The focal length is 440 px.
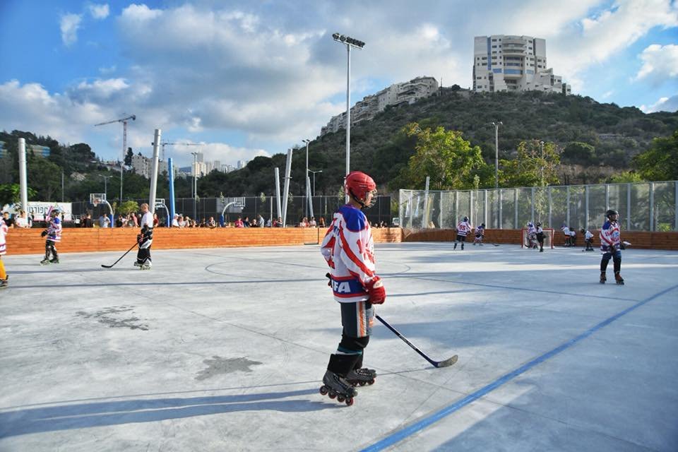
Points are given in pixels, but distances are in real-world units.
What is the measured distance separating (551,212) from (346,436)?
96.4ft

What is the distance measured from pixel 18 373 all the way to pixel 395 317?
4381mm

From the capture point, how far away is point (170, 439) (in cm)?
281

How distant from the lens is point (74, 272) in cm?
1130

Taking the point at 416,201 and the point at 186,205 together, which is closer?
the point at 416,201

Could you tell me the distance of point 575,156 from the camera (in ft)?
224

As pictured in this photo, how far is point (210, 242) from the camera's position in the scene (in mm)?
22219

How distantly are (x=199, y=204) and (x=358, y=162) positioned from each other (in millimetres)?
37616

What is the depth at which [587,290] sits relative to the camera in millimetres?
9062

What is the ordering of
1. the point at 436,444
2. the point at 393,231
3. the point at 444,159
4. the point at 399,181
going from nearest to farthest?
the point at 436,444 → the point at 393,231 → the point at 444,159 → the point at 399,181

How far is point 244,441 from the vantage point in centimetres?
279

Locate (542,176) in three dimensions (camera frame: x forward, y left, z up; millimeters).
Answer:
(40469, -18548, 4468)

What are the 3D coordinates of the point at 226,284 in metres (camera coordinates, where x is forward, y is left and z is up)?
(9.47, 2.40, -1.26)

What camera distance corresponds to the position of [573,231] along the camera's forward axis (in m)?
27.0

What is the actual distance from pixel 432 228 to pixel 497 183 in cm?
1244

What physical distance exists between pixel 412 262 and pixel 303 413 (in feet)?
40.0

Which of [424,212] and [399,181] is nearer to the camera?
[424,212]

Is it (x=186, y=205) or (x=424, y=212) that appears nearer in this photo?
(x=424, y=212)

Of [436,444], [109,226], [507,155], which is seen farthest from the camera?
[507,155]

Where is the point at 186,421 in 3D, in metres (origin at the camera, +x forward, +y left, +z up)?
(3.07, 1.05, -1.35)

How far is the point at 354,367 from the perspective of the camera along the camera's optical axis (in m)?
3.62

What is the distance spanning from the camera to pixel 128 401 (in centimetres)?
339

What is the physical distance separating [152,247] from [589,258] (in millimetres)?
18767
